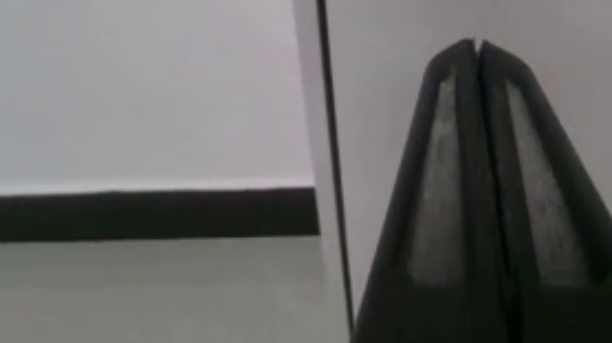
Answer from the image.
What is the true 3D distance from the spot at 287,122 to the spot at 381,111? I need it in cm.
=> 40.1 centimetres
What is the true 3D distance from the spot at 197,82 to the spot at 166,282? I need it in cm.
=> 23.3 centimetres
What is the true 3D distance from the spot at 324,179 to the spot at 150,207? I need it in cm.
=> 48.7 centimetres
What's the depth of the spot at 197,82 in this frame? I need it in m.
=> 0.688 metres
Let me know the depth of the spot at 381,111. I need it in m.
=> 0.316 metres
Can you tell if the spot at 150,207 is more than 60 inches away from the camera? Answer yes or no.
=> no
